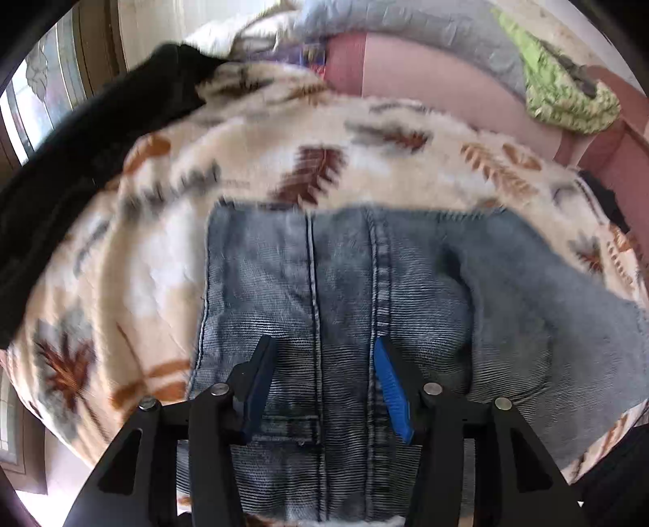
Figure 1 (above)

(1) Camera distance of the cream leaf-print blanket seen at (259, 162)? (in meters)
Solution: Approximately 0.237 m.
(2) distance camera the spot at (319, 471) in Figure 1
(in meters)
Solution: Approximately 0.086 m.
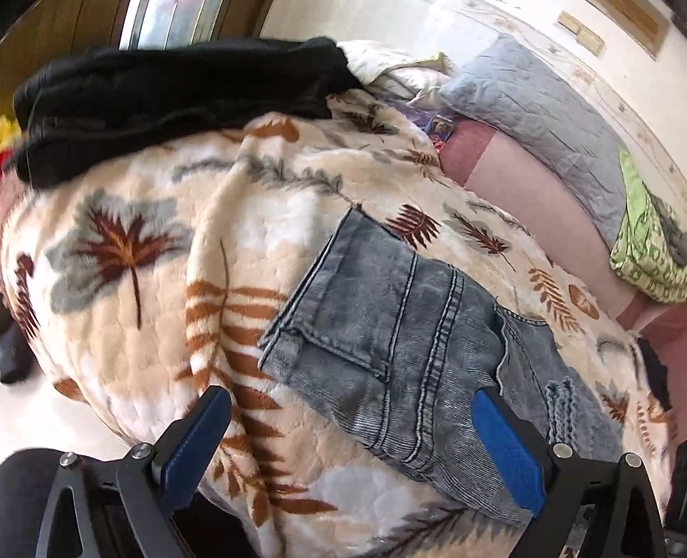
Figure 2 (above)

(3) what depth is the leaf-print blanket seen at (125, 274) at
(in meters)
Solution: Approximately 0.160 m.
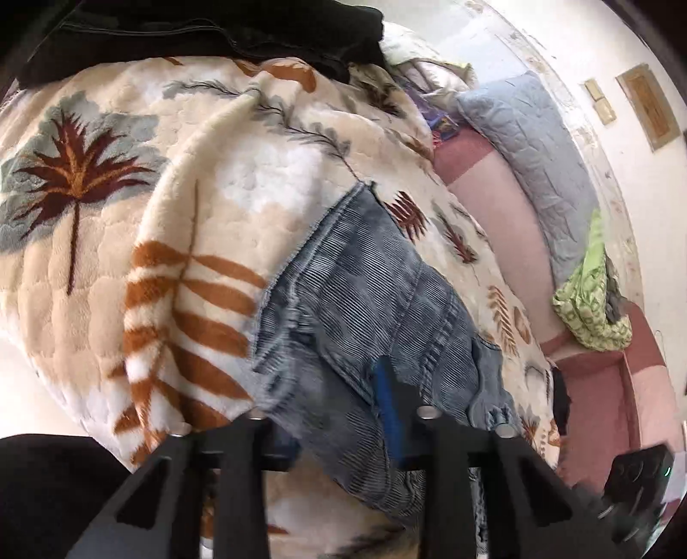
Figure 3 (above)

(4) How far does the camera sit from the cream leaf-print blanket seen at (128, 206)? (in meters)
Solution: Approximately 0.091 m.
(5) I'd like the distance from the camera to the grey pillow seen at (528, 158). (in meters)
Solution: Approximately 0.470 m.
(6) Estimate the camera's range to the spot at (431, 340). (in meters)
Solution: Approximately 0.159 m.
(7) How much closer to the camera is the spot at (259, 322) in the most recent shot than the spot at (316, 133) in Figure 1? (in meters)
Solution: 0.180 m.
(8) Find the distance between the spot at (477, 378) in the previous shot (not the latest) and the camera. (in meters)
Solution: Approximately 0.173 m.
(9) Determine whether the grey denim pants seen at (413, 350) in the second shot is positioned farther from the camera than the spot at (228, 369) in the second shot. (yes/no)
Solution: Yes.
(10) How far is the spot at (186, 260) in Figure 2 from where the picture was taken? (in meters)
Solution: Approximately 0.184 m.
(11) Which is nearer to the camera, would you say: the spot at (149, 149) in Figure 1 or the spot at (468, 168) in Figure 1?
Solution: The spot at (149, 149) in Figure 1.
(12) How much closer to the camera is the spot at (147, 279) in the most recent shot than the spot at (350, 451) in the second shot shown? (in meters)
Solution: 0.066 m.
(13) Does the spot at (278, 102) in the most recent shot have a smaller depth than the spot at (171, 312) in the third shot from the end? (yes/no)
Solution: No.
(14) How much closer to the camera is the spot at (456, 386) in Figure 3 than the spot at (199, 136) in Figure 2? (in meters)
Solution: 0.159 m.
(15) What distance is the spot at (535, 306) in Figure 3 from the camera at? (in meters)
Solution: Approximately 0.645 m.
